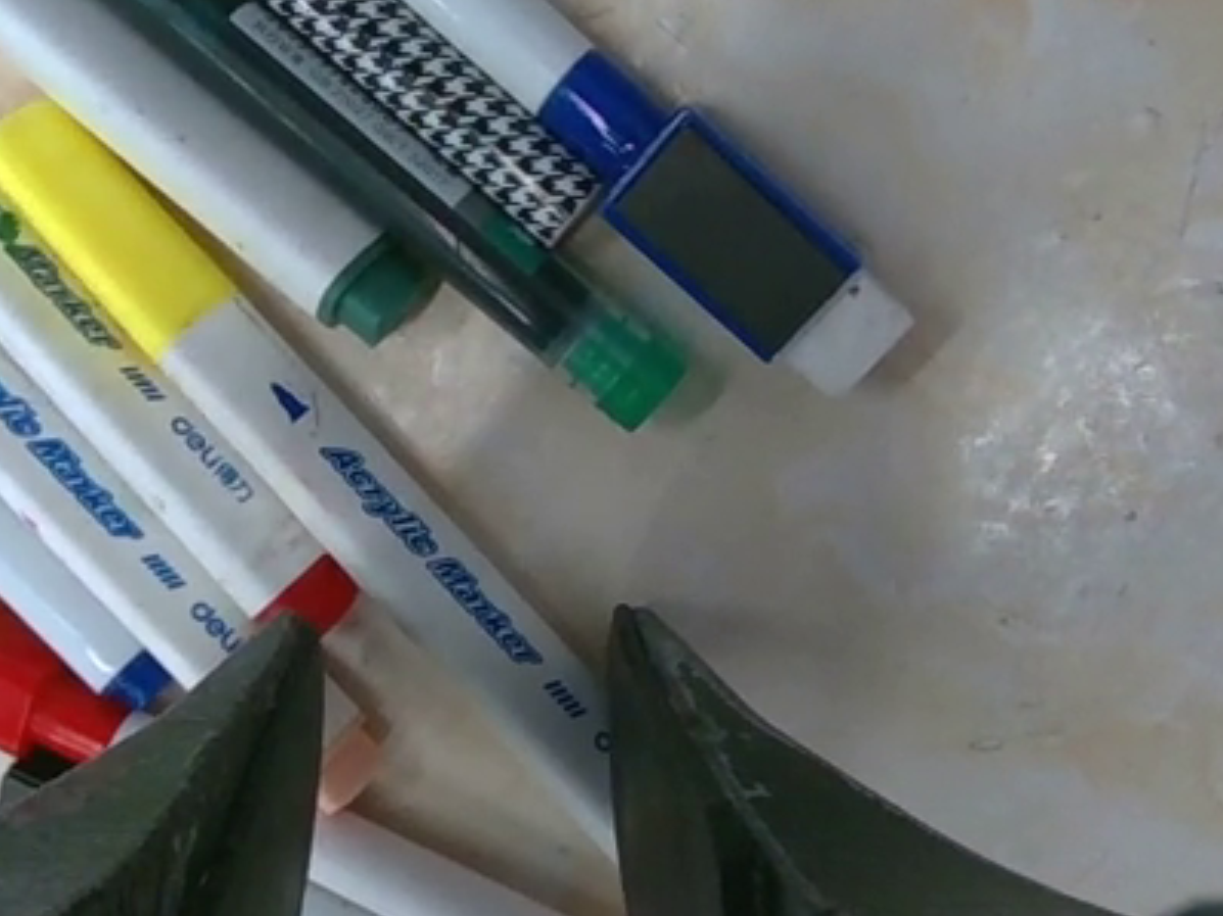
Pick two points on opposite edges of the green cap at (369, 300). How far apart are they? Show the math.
Actual size: about 1.0 cm
Opposite edges: (343, 327), (413, 258)
Size in the image = sqrt((413 - 343)^2 + (327 - 258)^2) = 98 px
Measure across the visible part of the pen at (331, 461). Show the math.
Actual size: about 1.2 cm
Opposite edges: (289, 501), (365, 430)
Size in the image = sqrt((365 - 289)^2 + (501 - 430)^2) = 104 px
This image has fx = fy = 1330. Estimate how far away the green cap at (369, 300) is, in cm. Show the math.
Distance from the camera = focal length * actual size / size in the image = 1330 * 1.0 / 98 = 13.6 cm
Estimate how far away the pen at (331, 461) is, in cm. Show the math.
Distance from the camera = focal length * actual size / size in the image = 1330 * 1.2 / 104 = 15.3 cm
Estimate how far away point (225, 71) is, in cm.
13.7
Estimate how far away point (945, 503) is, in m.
0.139
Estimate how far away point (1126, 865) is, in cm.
14.5
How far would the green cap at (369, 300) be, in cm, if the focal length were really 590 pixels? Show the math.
Distance from the camera = focal length * actual size / size in the image = 590 * 1.0 / 98 = 6.0 cm
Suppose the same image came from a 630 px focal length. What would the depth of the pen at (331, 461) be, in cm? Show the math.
Distance from the camera = focal length * actual size / size in the image = 630 * 1.2 / 104 = 7.3 cm
